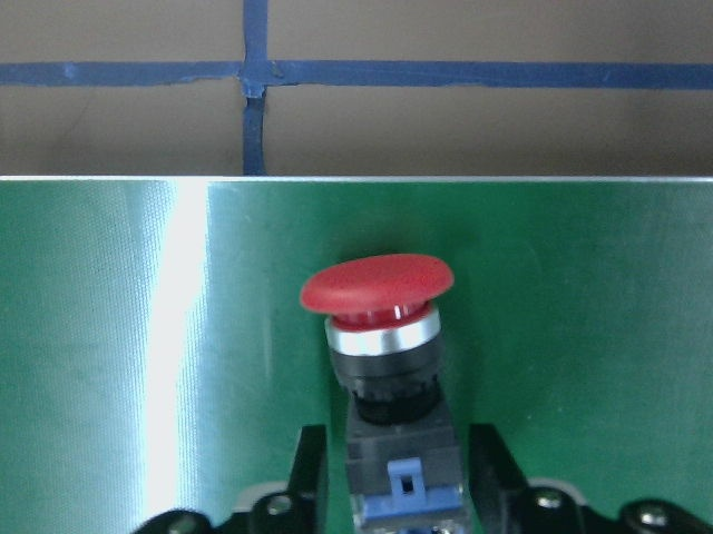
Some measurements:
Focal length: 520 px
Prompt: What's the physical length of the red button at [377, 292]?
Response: 4.1 centimeters

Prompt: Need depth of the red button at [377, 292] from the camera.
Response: 13.0 centimeters

